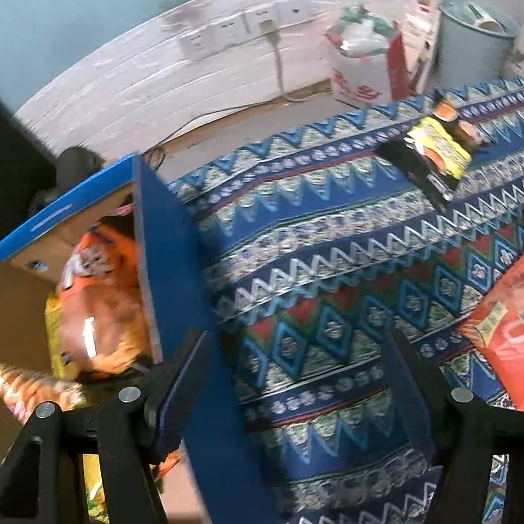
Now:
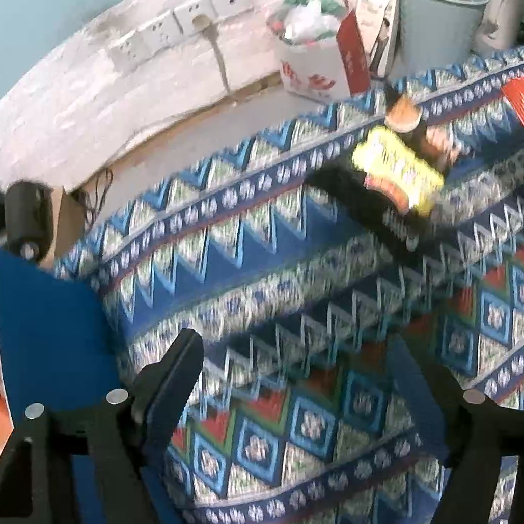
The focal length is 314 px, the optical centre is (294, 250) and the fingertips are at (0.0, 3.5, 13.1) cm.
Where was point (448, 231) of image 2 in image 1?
[473, 195]
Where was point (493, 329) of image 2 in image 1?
[504, 266]
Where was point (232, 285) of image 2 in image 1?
[320, 211]
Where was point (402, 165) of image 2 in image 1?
[444, 143]
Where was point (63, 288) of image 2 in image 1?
[175, 201]
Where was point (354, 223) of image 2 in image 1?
[407, 182]
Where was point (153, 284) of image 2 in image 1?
[256, 207]
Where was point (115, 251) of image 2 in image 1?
[217, 184]
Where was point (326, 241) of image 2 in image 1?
[388, 190]
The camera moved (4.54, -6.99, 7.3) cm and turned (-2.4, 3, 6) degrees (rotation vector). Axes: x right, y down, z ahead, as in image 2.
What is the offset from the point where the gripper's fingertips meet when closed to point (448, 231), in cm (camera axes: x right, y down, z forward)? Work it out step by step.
Match in image 1: (473, 195)
Lens distortion: too large to triangulate
Depth by eye ≈ 20.7 cm
Right of the camera ≈ 11.2 cm
Down from the camera ≈ -1.3 cm
Offset = (right, down, depth) - fingertips = (11.2, -1.3, 20.7) - (0.0, 3.5, 13.1) = (11.2, -4.8, 7.6) cm
If I closed now, would that point be between the fingertips? no
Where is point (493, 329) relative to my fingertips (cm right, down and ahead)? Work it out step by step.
Match in image 1: (504, 266)
Lens distortion: too large to triangulate
Depth by eye ≈ 18.0 cm
Right of the camera ≈ 13.7 cm
Down from the camera ≈ 5.4 cm
Offset = (right, down, depth) - fingertips = (13.7, 5.4, 18.0) - (0.0, 3.5, 13.1) = (13.7, 1.9, 4.9) cm
If I closed now, would that point be between the fingertips? no
